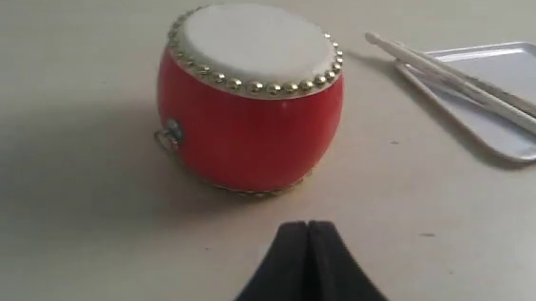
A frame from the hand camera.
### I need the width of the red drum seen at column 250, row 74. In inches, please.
5.0

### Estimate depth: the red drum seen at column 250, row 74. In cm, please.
28.7

